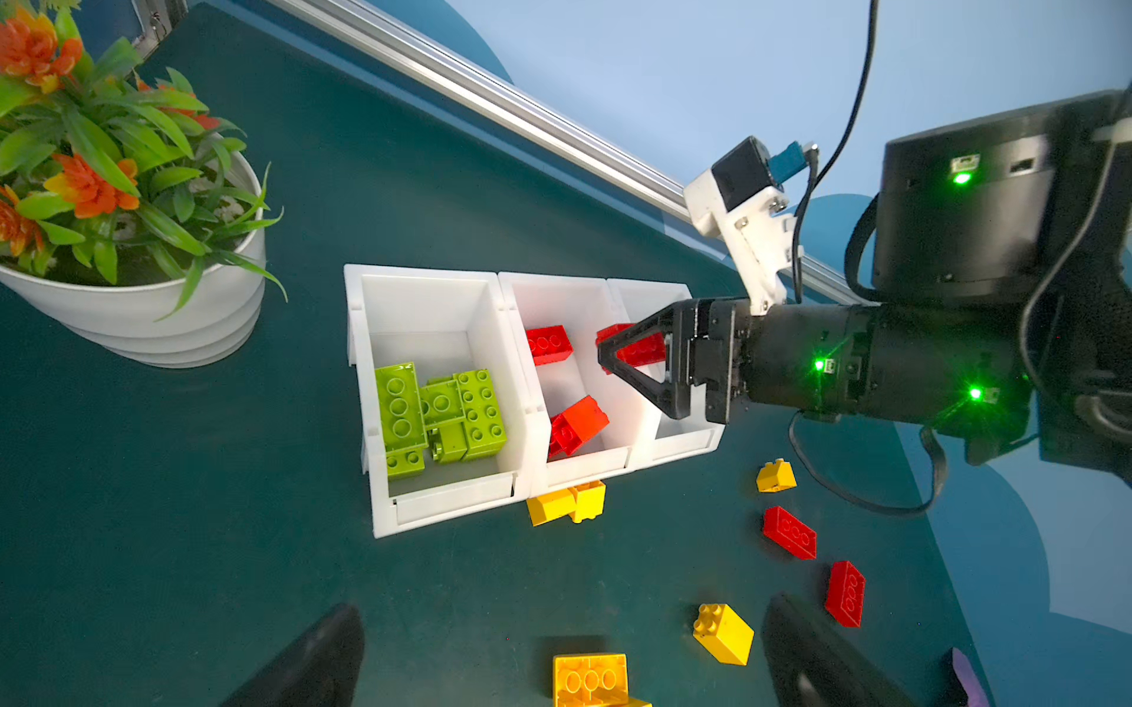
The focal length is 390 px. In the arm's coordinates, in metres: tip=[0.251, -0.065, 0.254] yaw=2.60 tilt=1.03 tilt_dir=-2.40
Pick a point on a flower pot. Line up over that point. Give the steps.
Flower pot: pixel (112, 315)
Going straight down, the gripper lands at: (407, 619)
Error right in the image ~ -0.180 m
Error up in the image ~ 0.131 m
Image right, in the arm's axes = (cos(yaw), sin(yaw)) = (cos(2.60), sin(2.60)) = (-0.857, 0.516)
Image up, in the arm's axes = (-sin(yaw), cos(yaw)) = (-0.516, -0.857)
Move = error right * image right + error up * image up = -0.180 * (-0.857, 0.516) + 0.131 * (-0.516, -0.857) = (0.087, -0.205) m
Target = tip + move = (0.251, -0.065) + (0.087, -0.205) = (0.338, -0.270) m
Length of the move = sqrt(0.087**2 + (-0.205)**2) = 0.223 m
Lined up already (within 0.02 m)? 0.223 >= 0.02, so no
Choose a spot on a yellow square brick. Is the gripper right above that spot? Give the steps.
Yellow square brick: pixel (725, 634)
Going straight down, the gripper lands at: (407, 619)
Error right in the image ~ 0.276 m
Error up in the image ~ -0.013 m
Image right, in the arm's axes = (cos(yaw), sin(yaw)) = (cos(2.60), sin(2.60)) = (-0.857, 0.516)
Image up, in the arm's axes = (-sin(yaw), cos(yaw)) = (-0.516, -0.857)
Move = error right * image right + error up * image up = 0.276 * (-0.857, 0.516) + (-0.013) * (-0.516, -0.857) = (-0.230, 0.154) m
Target = tip + move = (0.251, -0.065) + (-0.230, 0.154) = (0.021, 0.089) m
Length of the move = sqrt((-0.230)**2 + 0.154**2) = 0.277 m
Lined up (within 0.02 m)? 0.277 >= 0.02, so no
